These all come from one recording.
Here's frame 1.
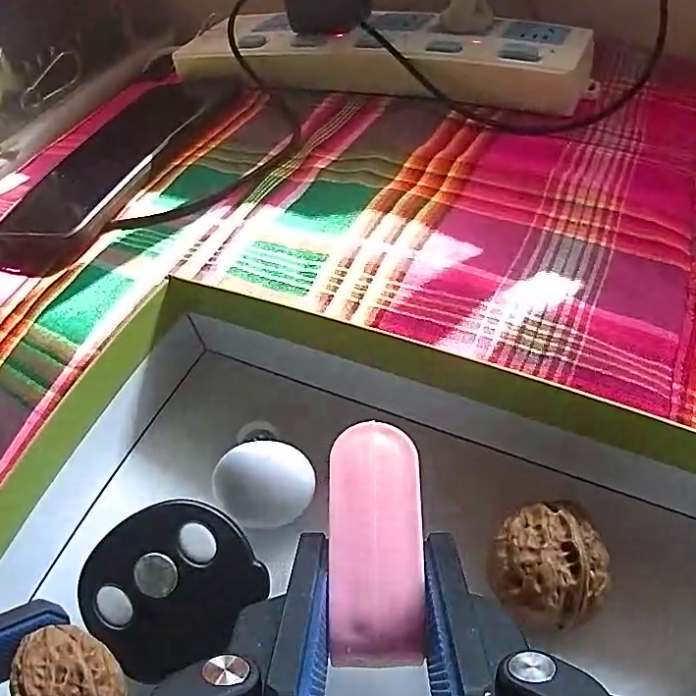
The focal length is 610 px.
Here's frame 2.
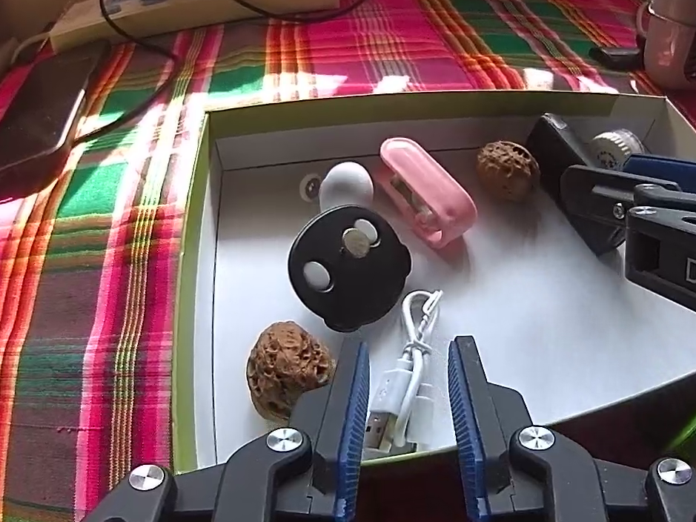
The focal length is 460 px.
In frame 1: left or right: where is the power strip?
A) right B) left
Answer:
A
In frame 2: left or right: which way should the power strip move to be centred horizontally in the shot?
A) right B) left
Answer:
A
